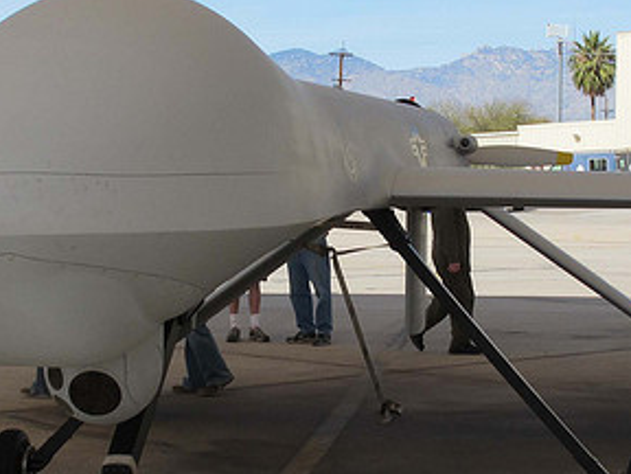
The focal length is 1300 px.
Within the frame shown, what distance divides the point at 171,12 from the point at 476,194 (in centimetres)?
253

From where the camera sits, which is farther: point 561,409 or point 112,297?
point 561,409

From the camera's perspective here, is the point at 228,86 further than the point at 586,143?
No

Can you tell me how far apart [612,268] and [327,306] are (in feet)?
39.9

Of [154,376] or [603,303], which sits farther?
[603,303]

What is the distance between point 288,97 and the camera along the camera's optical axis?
230 inches

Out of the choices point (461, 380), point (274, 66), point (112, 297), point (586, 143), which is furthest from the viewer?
point (586, 143)

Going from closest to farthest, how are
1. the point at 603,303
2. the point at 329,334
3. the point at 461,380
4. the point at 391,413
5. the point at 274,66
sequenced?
the point at 274,66, the point at 391,413, the point at 461,380, the point at 329,334, the point at 603,303

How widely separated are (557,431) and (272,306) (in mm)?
12542

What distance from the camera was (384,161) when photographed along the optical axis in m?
7.76

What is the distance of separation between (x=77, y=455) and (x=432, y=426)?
2812mm

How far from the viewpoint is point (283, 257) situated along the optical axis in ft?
22.2

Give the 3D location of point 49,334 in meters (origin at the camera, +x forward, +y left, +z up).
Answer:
(4.54, 0.94, -0.34)

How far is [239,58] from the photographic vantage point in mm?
5434

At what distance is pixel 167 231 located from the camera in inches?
186

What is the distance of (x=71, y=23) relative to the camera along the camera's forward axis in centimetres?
508

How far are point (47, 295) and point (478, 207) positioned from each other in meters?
3.97

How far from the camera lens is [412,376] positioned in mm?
12805

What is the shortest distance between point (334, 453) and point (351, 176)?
296 centimetres

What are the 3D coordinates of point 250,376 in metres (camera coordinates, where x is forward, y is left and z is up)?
(12.78, 0.64, -1.38)

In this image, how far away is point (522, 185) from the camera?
23.9 ft

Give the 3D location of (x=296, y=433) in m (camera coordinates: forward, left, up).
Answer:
(9.94, 0.14, -1.51)

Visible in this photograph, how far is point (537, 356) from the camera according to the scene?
14.2 m
